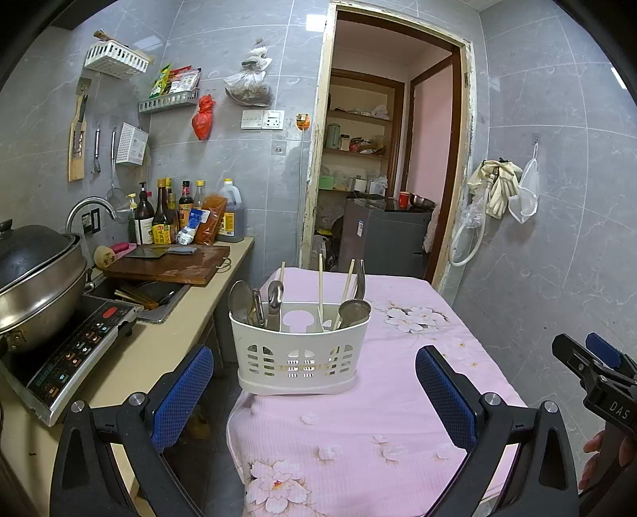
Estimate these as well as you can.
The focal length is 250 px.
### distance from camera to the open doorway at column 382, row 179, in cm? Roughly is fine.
205 cm

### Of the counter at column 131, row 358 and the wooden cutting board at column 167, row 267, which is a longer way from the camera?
the wooden cutting board

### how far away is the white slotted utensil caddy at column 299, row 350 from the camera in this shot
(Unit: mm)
299 mm

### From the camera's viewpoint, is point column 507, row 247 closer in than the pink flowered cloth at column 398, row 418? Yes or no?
no

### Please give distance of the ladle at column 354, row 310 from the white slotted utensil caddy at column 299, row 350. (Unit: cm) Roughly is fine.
9 cm

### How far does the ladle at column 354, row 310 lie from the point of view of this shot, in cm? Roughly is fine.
32 cm

